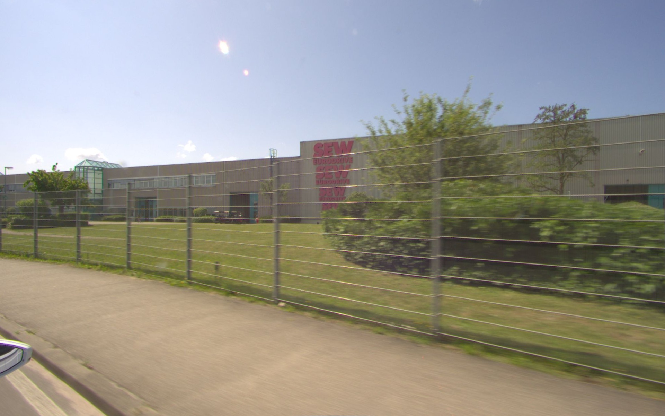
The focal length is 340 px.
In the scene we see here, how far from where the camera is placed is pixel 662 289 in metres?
4.06

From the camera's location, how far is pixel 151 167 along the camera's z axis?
6465 centimetres

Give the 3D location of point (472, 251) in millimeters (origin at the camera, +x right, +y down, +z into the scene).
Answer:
(2283, 586, 5550)

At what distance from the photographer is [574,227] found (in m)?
4.83

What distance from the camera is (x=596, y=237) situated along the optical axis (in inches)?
180

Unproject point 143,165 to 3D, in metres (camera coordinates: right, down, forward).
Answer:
(-36.53, -8.98, 65.46)

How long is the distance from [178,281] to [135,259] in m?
3.77

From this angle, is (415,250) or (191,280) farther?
(191,280)

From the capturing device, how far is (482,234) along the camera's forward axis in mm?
5390

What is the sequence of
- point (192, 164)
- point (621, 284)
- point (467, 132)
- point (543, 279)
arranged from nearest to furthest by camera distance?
1. point (621, 284)
2. point (543, 279)
3. point (467, 132)
4. point (192, 164)

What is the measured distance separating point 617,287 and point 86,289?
337 inches

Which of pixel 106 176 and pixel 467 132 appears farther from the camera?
pixel 106 176

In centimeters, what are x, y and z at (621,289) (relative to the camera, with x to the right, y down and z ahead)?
(366, 91, 431)

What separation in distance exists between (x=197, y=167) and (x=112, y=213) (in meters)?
55.8

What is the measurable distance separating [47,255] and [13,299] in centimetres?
605

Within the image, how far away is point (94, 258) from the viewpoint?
9876mm

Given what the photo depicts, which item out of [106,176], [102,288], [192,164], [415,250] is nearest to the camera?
[415,250]

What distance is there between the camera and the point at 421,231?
6004mm

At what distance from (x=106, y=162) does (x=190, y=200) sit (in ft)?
263

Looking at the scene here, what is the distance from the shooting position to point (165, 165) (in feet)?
208

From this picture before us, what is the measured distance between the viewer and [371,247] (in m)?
6.70

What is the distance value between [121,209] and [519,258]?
874 centimetres
